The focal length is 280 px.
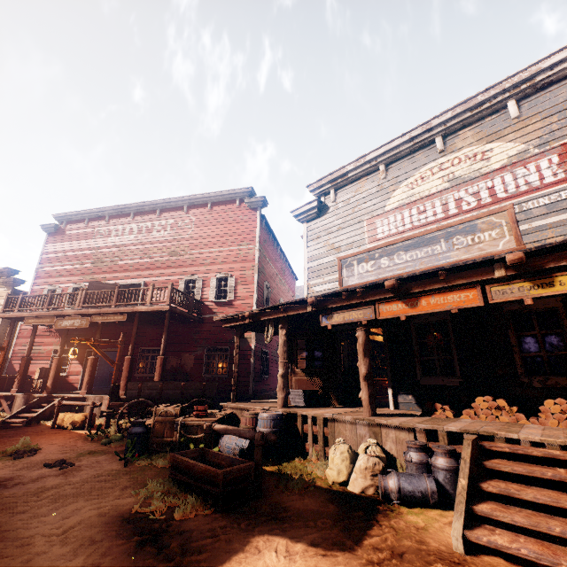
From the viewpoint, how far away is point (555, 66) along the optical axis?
6.54m

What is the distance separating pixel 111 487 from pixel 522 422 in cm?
742

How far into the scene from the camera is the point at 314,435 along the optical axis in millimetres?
6867

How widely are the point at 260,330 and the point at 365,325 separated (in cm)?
518

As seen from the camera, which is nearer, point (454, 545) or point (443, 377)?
point (454, 545)

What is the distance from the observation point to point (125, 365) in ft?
41.8

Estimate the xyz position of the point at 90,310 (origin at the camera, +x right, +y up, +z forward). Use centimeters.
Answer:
(-917, -129, 1348)

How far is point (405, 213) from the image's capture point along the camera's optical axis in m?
8.41

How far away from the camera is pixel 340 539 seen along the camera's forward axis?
11.0 feet

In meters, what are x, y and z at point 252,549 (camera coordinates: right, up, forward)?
(-0.34, -2.94, 3.13)

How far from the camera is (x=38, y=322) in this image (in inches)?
551

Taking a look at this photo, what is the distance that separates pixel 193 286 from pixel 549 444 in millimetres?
19612

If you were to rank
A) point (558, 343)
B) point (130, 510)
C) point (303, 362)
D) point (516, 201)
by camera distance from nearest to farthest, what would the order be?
point (130, 510) < point (558, 343) < point (516, 201) < point (303, 362)

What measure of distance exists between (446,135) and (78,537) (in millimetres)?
11192

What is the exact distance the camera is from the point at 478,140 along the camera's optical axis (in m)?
7.50

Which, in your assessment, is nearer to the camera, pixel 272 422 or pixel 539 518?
pixel 539 518

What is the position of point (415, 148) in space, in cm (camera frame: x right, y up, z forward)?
(400, 411, 862)

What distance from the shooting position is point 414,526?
3.62 m

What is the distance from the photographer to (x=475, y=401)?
6223 millimetres

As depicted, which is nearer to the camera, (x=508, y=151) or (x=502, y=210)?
(x=502, y=210)

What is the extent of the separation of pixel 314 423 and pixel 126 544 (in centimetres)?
456

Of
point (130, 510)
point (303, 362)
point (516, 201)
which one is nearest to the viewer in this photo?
point (130, 510)

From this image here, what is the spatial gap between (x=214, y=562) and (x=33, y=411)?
13.8 m
